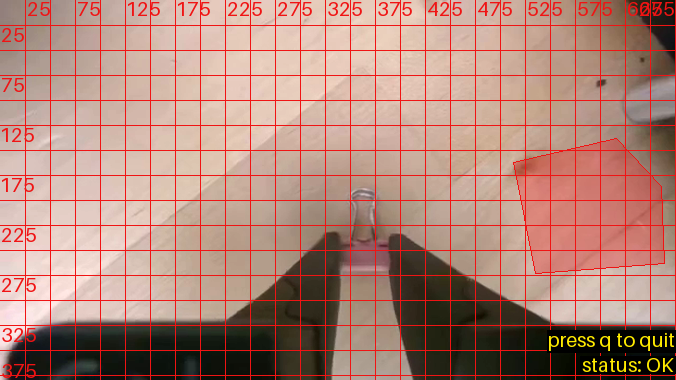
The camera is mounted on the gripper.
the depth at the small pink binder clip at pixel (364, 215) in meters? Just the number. 0.095
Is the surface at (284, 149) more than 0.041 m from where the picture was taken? yes
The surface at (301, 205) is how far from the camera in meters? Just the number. 0.097
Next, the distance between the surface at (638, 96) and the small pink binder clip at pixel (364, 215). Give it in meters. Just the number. 0.074
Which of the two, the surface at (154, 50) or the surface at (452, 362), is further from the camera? surface at (154, 50)
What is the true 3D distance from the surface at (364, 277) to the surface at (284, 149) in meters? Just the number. 0.042
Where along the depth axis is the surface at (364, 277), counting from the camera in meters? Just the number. 0.095
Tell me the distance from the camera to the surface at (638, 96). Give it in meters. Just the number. 0.084
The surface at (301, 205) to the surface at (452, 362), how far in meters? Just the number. 0.053
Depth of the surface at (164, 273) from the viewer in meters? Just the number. 0.104
